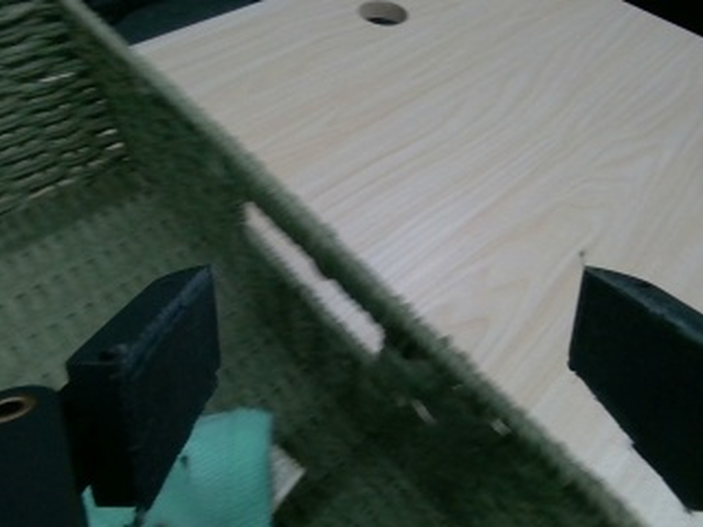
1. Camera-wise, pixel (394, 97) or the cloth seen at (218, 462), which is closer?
The cloth seen at (218, 462)
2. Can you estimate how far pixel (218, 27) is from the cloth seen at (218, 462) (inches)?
Around 15.4 in
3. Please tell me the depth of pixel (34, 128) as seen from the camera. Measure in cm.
Around 26.3 cm
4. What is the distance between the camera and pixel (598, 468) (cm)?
Around 23.1 cm
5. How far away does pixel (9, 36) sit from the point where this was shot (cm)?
Around 22.8 cm
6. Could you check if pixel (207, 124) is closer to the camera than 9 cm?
No
